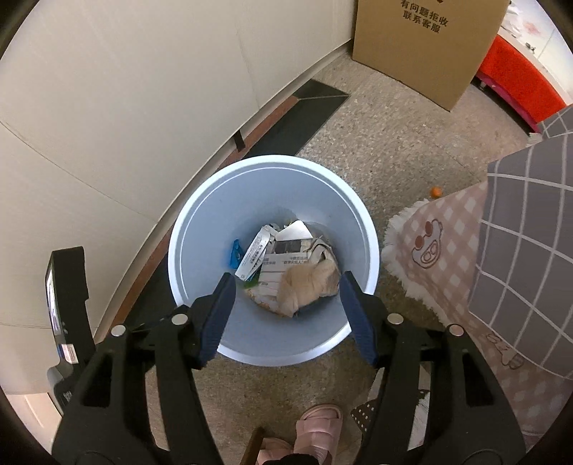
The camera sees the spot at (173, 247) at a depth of 24 centimeters.
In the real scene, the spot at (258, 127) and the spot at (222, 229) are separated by 35 centimeters, point to point.
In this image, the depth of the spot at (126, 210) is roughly 35 centimeters.
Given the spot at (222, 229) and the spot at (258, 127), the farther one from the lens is the spot at (258, 127).
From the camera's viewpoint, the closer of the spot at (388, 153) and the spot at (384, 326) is the spot at (384, 326).
